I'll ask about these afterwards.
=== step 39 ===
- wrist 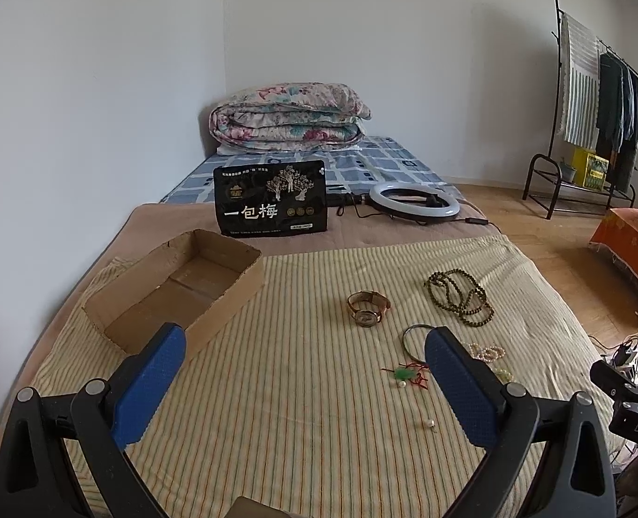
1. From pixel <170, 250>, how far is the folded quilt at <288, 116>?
~965 millimeters
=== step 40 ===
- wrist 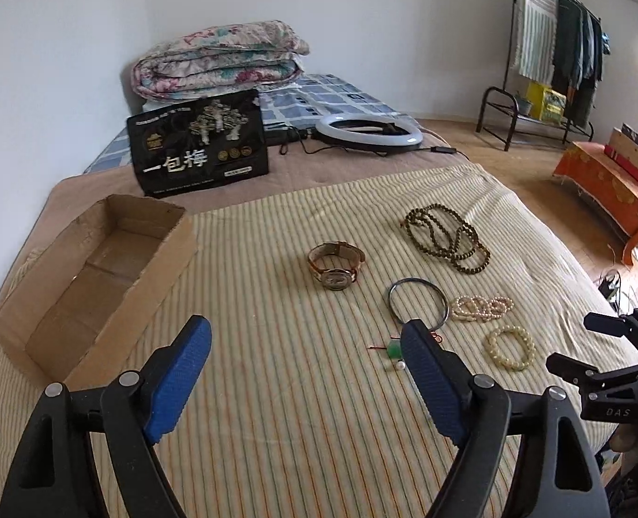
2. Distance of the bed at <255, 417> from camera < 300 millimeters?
yes
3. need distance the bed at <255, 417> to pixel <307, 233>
~233 millimeters
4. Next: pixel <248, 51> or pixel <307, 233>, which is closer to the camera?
pixel <307, 233>
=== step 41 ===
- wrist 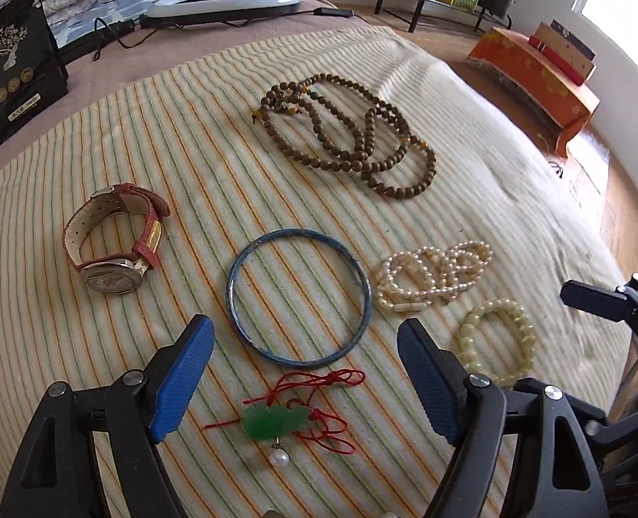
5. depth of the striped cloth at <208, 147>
~165 millimeters
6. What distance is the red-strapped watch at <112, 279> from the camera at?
~110 millimeters
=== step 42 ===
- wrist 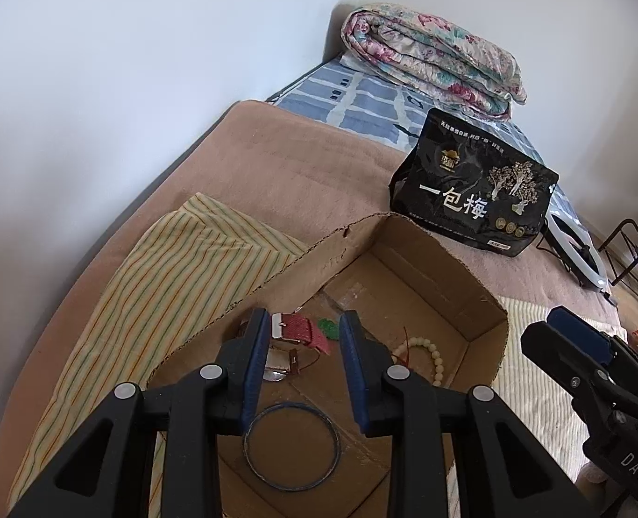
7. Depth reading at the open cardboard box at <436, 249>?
~254 millimeters
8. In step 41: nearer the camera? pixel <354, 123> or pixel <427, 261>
pixel <427, 261>
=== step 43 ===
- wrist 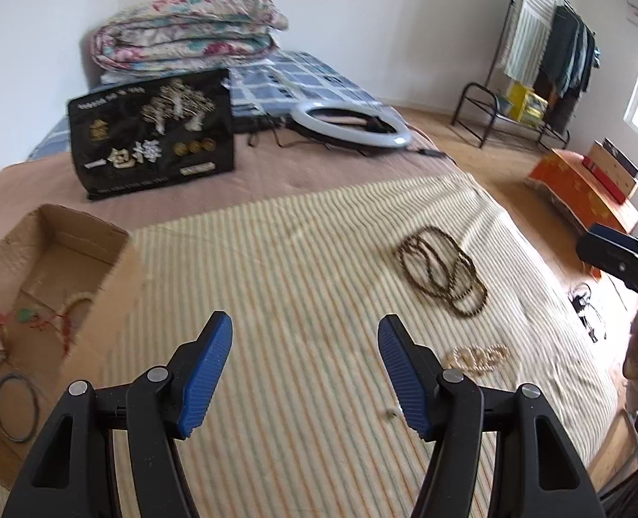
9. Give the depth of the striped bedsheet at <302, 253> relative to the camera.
~308 millimeters
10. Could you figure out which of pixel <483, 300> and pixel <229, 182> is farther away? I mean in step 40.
pixel <229, 182>
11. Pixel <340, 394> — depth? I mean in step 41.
~119 millimeters
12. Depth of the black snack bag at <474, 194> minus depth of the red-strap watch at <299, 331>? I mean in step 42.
~158 millimeters
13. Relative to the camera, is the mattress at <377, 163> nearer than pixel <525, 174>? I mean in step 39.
yes
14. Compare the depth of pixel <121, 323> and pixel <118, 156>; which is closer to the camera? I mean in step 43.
pixel <121, 323>
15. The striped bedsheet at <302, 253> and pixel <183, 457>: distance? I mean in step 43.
~230 millimeters
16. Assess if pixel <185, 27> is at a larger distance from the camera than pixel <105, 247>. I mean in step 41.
yes
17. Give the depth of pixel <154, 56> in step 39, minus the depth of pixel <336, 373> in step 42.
415 millimeters
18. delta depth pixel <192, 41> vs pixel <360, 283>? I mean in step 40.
~480 millimeters
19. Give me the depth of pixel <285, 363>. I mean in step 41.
~119 millimeters
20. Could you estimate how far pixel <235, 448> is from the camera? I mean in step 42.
~164 millimeters
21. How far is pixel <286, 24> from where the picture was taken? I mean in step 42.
~456 millimeters
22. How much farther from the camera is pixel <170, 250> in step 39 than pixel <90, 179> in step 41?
315 millimeters
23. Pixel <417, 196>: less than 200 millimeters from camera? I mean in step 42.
no
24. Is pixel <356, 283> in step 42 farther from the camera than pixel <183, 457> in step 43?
yes
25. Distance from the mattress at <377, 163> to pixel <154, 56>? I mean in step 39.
~951 millimeters
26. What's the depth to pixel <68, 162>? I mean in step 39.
~391 millimeters
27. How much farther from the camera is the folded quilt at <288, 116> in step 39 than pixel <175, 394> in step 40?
1105 millimeters
